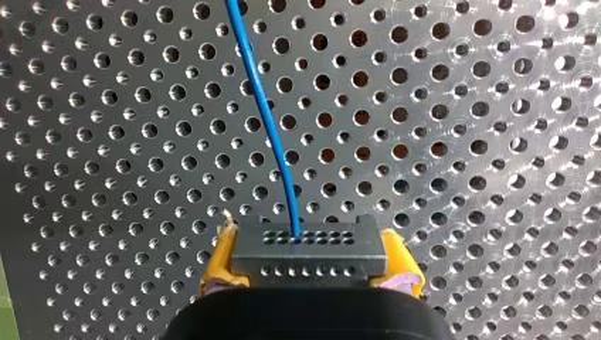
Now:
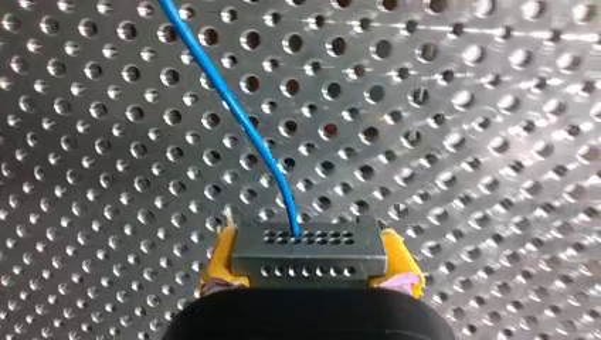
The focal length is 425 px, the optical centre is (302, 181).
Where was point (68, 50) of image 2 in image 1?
[230, 109]
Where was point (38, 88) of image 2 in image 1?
[200, 147]
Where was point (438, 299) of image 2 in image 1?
[596, 299]
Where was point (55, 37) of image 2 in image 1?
[219, 99]
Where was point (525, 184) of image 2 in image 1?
out of view
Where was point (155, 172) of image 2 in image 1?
[309, 210]
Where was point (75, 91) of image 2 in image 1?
[235, 145]
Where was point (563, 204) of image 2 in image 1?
out of view
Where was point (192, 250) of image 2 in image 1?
hidden
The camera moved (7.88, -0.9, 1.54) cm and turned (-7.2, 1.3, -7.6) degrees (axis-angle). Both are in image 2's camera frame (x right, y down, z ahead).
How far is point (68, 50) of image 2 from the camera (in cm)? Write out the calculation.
Same point in image 1: (230, 109)
Lens distortion: small
Without the rotation = (230, 109) rotated by (7.2, -1.3, 7.6) degrees = (232, 42)
Parallax in x = 232 - 68 = 164 px
Pixels from centre = 232 - 302 = -70 px
Depth = (focal length * move right - pixels from centre * move ahead) / parallax = (425 * 7.88 - (-70) * 1.54) / 164 = (3349 - (-107.8)) / 164 = 3456.8 / 164 = 21.1 cm
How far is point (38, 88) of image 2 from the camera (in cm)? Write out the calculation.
Same point in image 1: (200, 147)
Lens distortion: small
Without the rotation = (200, 147) rotated by (7.2, -1.3, 7.6) degrees = (197, 78)
Parallax in x = 197 - 38 = 159 px
Pixels from centre = 197 - 302 = -105 px
Depth = (focal length * move right - pixels from centre * move ahead) / parallax = (425 * 7.88 - (-105) * 1.54) / 159 = (3349 - (-161.7)) / 159 = 3510.7 / 159 = 22.1 cm
